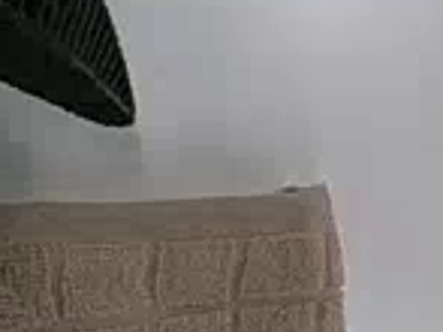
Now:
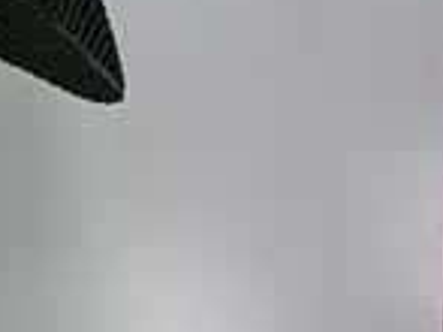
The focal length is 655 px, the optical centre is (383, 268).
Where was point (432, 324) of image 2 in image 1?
out of view
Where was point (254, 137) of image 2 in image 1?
out of view
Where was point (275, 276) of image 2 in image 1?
out of view
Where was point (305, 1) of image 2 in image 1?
out of view
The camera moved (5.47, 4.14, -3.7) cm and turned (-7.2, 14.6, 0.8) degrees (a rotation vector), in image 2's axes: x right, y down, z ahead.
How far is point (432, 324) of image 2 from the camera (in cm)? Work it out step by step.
In image 1: out of view, so can't triangulate
Depth by eye ~ 67.3 cm
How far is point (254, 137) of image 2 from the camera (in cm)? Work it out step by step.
In image 1: out of view, so can't triangulate
Depth by eye ~ 40.3 cm
